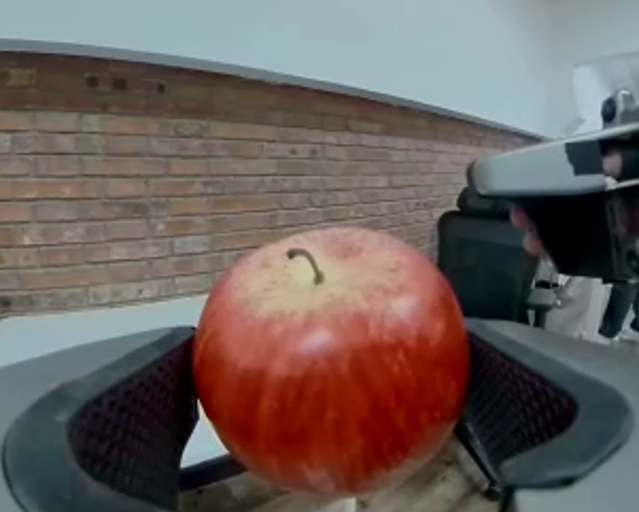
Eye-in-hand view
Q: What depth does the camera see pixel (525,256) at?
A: About 1.23m
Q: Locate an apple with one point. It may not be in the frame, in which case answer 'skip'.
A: (332,362)
